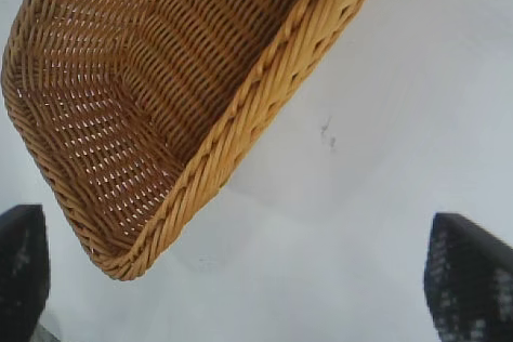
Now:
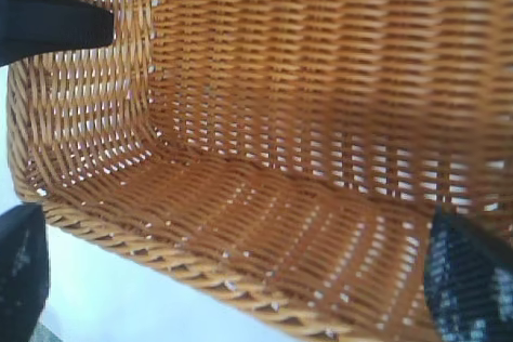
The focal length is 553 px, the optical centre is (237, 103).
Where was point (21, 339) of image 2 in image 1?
on the gripper
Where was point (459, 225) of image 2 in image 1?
on the gripper
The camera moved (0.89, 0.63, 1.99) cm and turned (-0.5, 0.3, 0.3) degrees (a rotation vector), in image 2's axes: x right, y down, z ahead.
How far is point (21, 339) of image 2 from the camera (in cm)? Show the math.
In image 1: it moves with the camera, so can't triangulate
Depth: about 10.8 cm
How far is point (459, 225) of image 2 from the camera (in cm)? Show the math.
In image 1: it moves with the camera, so can't triangulate
Depth: about 11.0 cm
